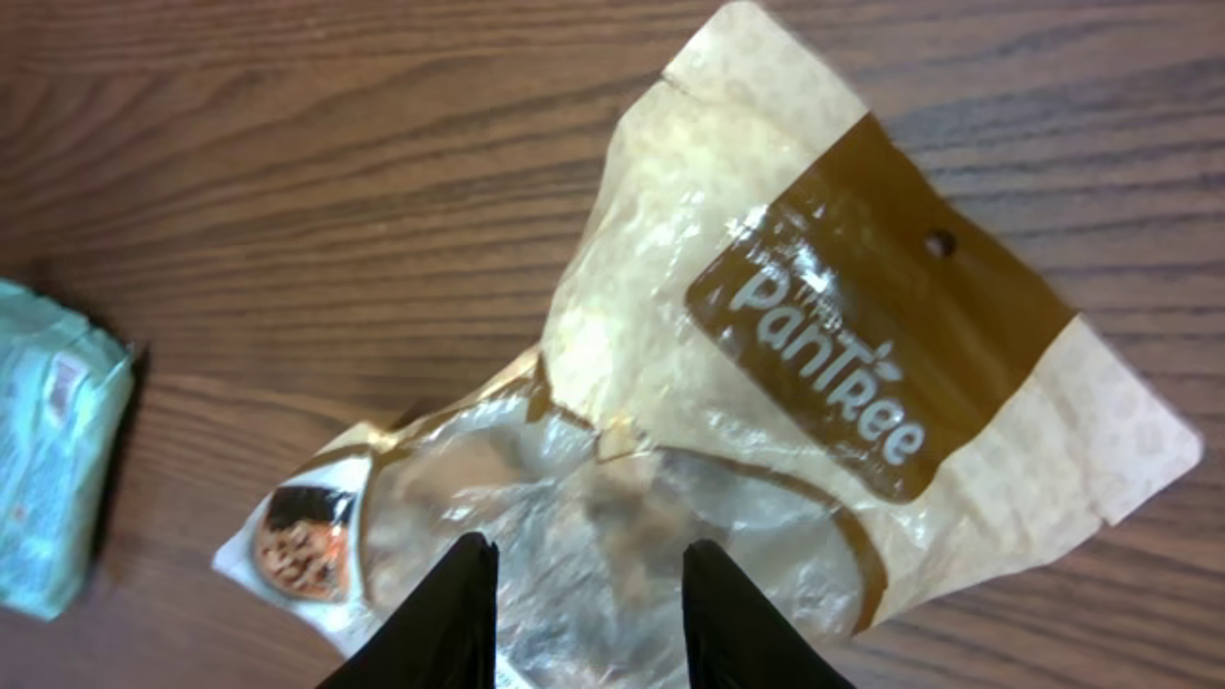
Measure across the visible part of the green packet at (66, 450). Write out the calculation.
Real size ≈ 12.8 cm
Edge pixels: (66, 311), (66, 605)
Size in pixels = 605 - 311 = 294 px
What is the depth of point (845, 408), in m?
0.143
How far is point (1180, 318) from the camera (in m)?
0.142
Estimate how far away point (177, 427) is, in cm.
25.4
